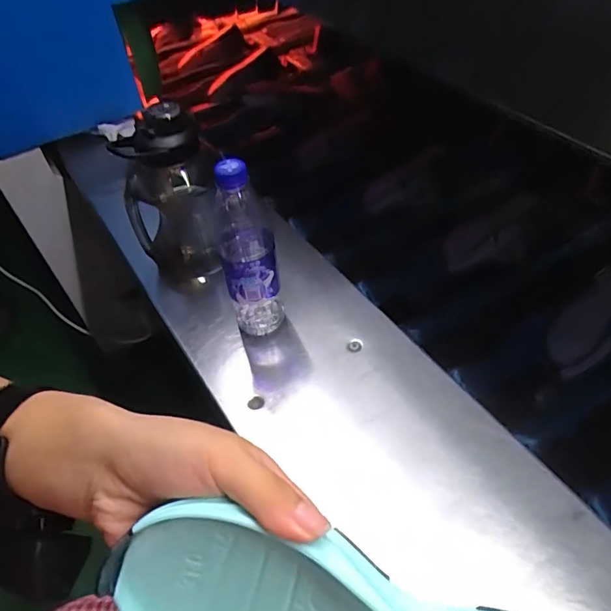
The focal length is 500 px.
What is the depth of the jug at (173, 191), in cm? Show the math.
Opposite edges: (151, 105), (203, 283)
Actual size: about 24.3 cm
Size in the image = sqrt((203 - 151)^2 + (283 - 105)^2) = 185 px
Depth = focal length * actual size / size in the image = 500 * 24.3 / 185 = 65.7 cm
